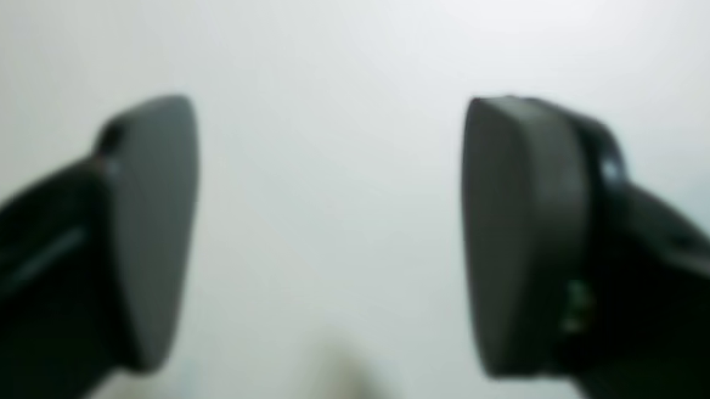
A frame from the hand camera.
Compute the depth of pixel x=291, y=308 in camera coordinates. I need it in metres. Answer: Around 0.198m
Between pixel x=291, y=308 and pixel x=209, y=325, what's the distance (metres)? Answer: Around 0.026m
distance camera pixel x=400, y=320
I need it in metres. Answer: Around 0.194m
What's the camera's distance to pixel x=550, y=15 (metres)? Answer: Around 0.200m
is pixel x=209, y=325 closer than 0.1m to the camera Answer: Nope
